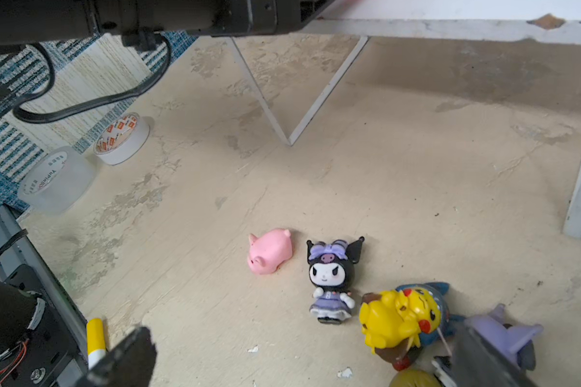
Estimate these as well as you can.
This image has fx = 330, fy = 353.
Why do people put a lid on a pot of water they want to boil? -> To trap heat so it boils faster
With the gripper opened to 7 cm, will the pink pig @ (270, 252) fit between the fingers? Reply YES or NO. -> YES
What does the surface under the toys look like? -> Beige, worn and scuffed
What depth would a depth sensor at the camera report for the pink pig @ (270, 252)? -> It's roughly 29.8 cm from the lens.
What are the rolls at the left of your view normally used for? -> Sticking or sealing things
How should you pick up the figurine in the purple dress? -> Grip it gently around the body
